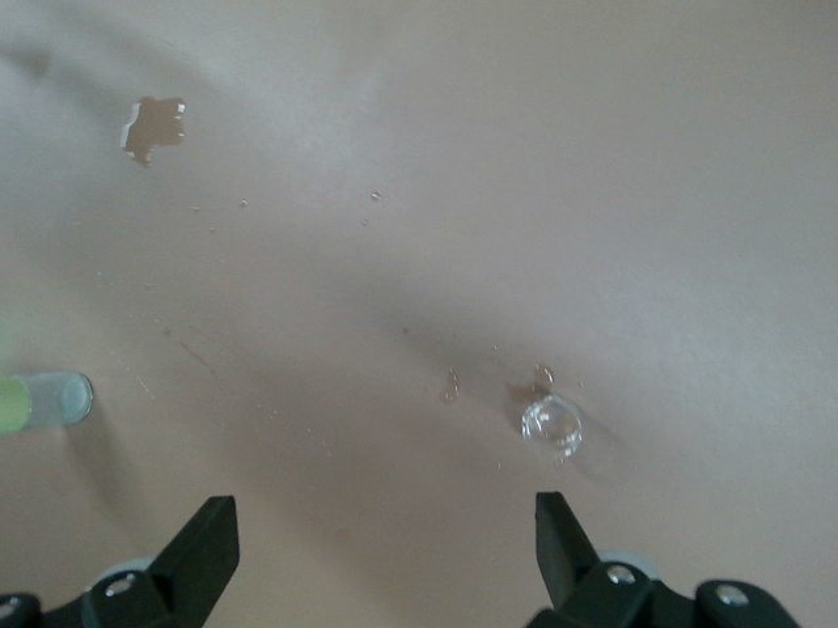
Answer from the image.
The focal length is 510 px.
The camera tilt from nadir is 21°.
